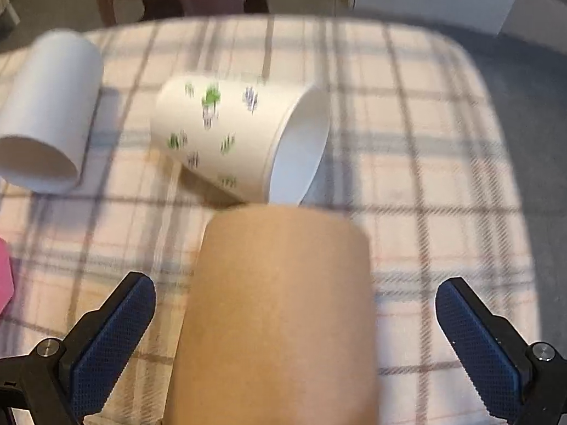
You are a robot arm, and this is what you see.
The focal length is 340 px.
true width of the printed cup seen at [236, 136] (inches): 2
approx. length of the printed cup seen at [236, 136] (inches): 4
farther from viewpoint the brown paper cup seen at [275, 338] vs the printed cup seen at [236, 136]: printed cup
